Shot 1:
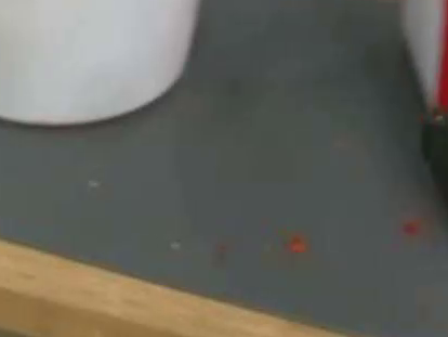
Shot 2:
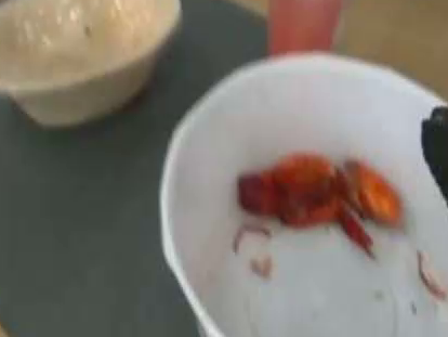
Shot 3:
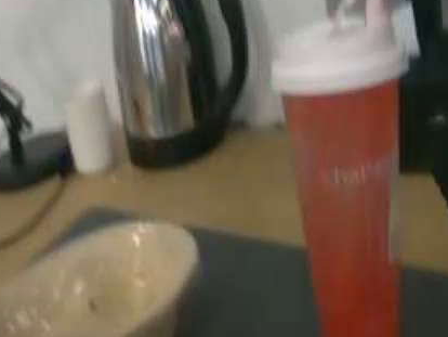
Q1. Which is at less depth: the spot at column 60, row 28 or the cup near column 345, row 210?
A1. cup near column 345, row 210

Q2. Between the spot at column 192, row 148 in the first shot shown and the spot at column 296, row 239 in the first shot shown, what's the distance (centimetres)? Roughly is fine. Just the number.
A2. 8

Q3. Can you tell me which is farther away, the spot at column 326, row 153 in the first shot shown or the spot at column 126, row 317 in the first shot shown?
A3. spot at column 326, row 153 in the first shot shown

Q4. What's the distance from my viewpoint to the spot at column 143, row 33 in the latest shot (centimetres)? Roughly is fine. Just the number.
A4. 72

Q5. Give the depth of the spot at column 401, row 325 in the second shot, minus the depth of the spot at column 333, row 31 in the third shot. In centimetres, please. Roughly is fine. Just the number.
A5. 7

